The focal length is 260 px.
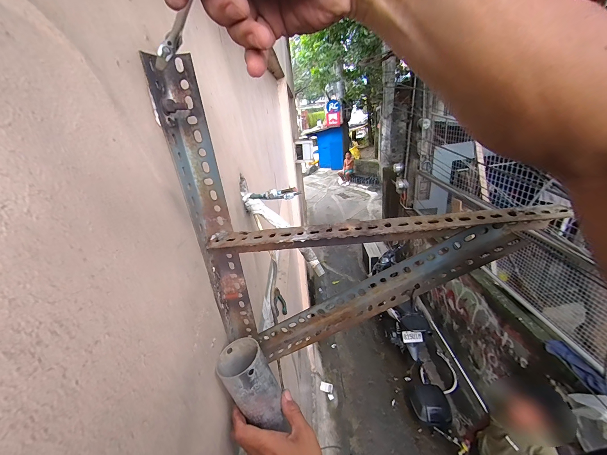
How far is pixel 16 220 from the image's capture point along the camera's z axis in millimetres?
132

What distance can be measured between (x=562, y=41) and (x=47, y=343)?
0.359 m

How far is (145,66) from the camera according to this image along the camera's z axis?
25.9cm

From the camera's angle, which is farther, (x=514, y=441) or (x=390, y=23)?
(x=514, y=441)

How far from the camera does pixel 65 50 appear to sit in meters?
0.170

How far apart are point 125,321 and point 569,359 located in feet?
9.015

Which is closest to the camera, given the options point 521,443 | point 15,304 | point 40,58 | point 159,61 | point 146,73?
point 15,304

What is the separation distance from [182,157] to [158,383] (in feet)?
0.796

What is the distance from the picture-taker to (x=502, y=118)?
201 millimetres

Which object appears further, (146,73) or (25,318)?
(146,73)

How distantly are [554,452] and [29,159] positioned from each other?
276.7cm

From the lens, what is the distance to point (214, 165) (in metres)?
0.336

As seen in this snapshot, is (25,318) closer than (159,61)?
Yes

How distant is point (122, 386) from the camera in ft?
0.628

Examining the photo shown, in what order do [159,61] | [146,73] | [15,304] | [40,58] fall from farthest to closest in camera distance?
[146,73] > [159,61] > [40,58] > [15,304]

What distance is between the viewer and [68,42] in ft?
0.566

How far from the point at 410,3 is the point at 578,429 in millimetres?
2617

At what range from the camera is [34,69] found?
0.486ft

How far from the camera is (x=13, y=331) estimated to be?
126 mm

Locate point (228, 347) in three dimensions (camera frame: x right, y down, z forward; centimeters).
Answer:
(-11.4, 18.2, 39.0)

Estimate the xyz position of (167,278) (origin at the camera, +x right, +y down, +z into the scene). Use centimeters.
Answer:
(-13.8, 5.2, 26.2)

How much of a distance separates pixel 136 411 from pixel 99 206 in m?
0.162

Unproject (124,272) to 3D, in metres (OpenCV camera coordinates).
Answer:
(-0.141, 0.035, 0.202)
